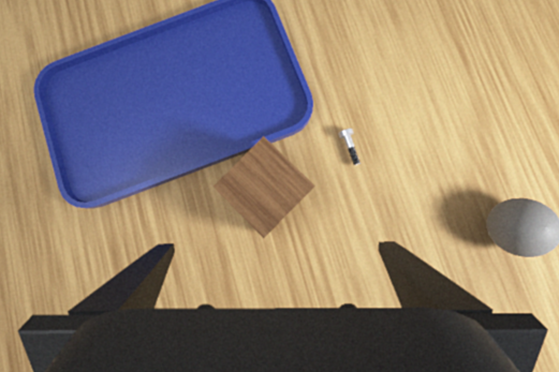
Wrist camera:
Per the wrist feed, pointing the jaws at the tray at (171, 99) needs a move up.
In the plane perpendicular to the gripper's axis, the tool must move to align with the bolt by 5.8 centimeters to the right and 1.0 centimeters up.
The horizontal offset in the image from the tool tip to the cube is 0.6 centimeters to the left.
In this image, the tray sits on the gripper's left.
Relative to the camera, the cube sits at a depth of 19.8 centimeters.
